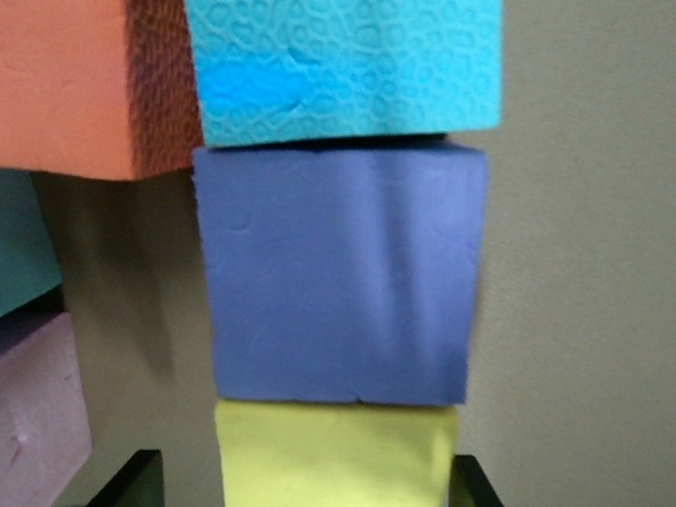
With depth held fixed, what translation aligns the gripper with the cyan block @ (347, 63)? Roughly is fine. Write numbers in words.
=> right: one centimetre; up: eleven centimetres
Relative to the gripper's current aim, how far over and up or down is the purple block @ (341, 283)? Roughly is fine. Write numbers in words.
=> right: one centimetre; up: seven centimetres
